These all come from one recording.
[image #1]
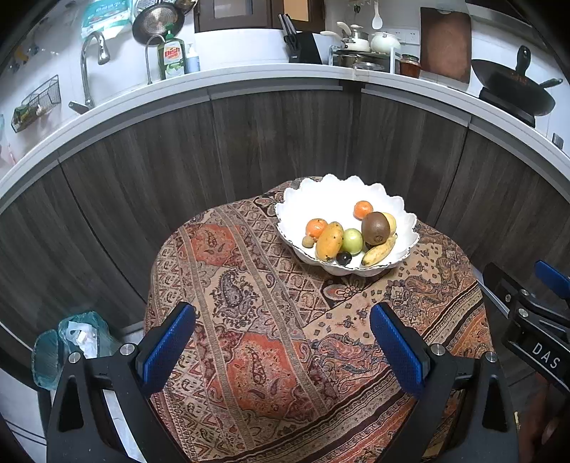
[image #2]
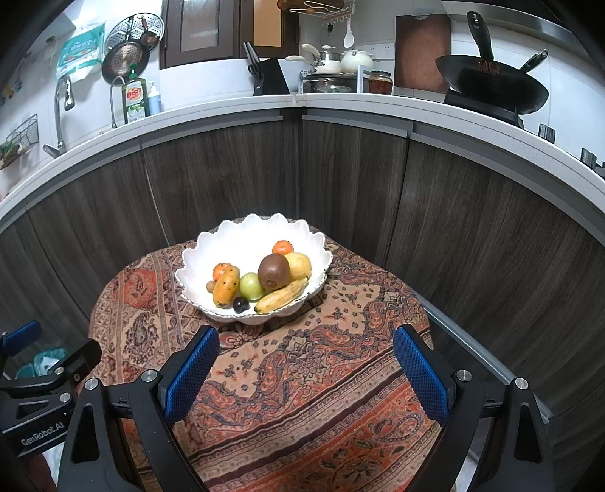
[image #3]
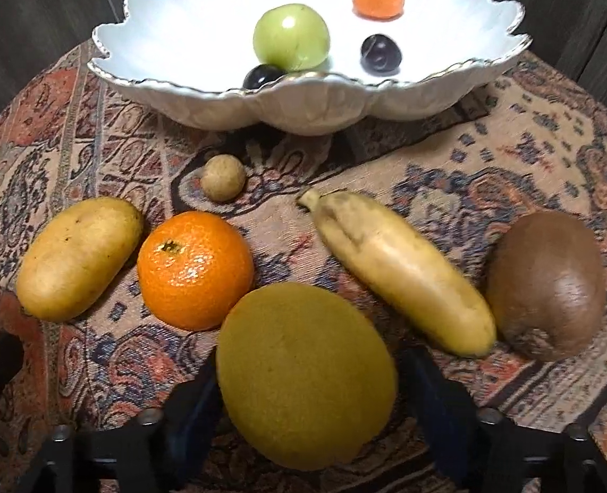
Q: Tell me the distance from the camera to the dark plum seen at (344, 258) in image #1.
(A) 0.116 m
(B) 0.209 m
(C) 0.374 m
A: (C)
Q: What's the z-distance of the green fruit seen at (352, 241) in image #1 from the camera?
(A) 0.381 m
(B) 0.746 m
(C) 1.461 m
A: (A)
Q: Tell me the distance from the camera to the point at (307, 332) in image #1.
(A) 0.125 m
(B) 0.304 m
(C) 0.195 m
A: (B)
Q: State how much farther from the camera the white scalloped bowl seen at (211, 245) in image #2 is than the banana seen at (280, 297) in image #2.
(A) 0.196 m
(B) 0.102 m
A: (B)
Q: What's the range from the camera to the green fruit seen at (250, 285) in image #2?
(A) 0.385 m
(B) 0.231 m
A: (A)
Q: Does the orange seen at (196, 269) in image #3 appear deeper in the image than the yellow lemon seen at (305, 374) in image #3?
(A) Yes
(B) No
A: (A)
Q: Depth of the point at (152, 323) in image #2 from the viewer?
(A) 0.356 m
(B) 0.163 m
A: (A)
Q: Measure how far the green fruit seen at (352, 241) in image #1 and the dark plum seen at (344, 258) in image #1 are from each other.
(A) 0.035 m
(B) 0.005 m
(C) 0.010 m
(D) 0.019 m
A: (A)
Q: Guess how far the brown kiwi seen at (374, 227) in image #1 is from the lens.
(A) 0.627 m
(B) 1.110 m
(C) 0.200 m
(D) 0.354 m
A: (D)
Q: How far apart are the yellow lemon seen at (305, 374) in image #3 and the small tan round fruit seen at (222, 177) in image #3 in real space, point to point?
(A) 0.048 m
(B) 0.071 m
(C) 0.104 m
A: (C)
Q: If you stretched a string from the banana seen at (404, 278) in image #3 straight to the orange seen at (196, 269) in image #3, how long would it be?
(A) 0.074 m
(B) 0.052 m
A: (A)
